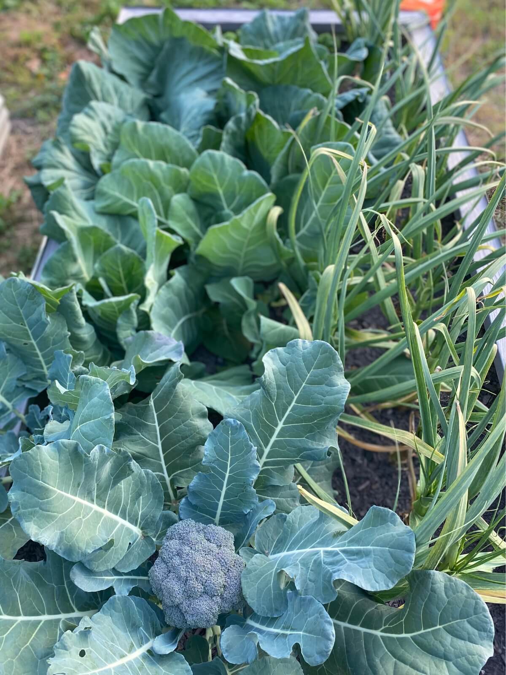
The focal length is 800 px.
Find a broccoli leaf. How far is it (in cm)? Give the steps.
Position in the image: (326, 556)
Edge pixels: (243, 572), (413, 538)
Apparent span = √((413 - 243)² + (572 - 538)²) = 173 px
Physical span ≈ 19.3 cm
Distance from the camera = focal length · physical span / apparent span = 800 · 19.3 / 173 = 89.2 cm
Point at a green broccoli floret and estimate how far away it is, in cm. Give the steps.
Position in the image: (196, 575)
Edge pixels: (195, 627), (197, 522)
Apparent span = √((197 - 195)² + (627 - 522)²) = 105 px
Physical span ≈ 12.2 cm
Distance from the camera = focal length · physical span / apparent span = 800 · 12.2 / 105 = 93.0 cm
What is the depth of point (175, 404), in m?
1.032
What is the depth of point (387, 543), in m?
0.860
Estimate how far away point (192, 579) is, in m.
0.912
